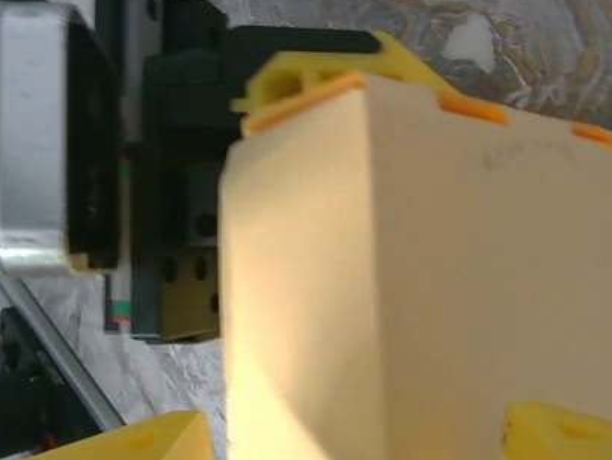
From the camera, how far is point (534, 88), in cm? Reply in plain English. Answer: Measured from the camera, point (534, 88) is 18.3 cm away.
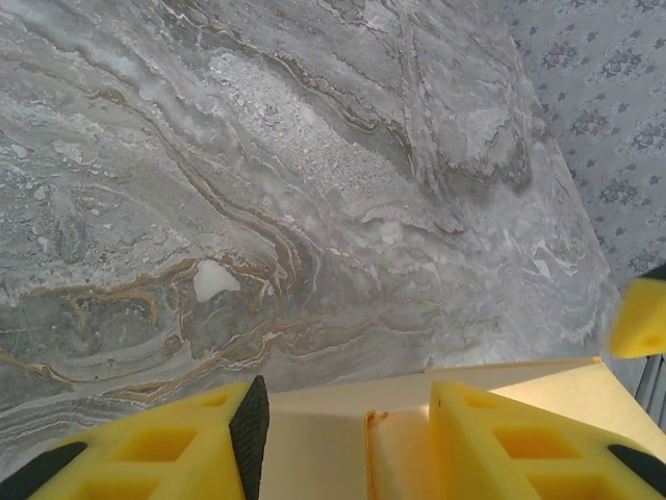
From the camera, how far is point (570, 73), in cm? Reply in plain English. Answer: Measured from the camera, point (570, 73) is 61.8 cm away.
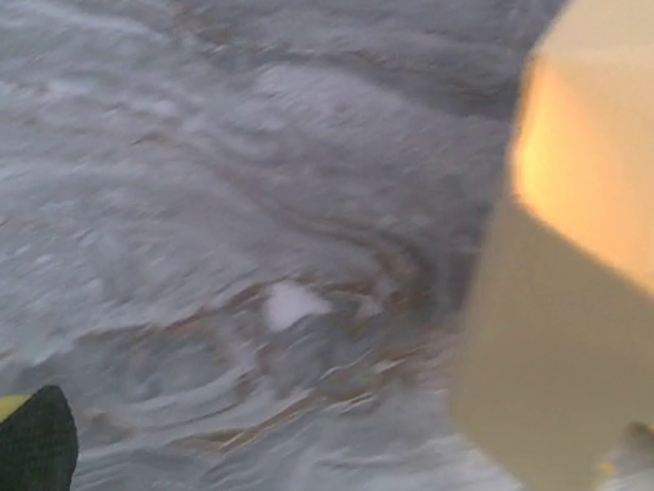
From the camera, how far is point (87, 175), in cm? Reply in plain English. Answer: Measured from the camera, point (87, 175) is 24.1 cm away.
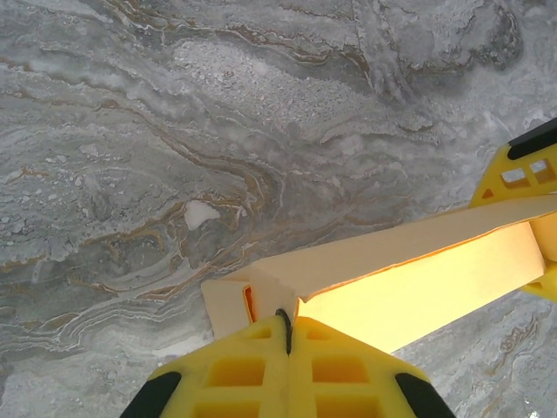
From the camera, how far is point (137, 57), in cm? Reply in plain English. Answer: Measured from the camera, point (137, 57) is 23.3 cm away.
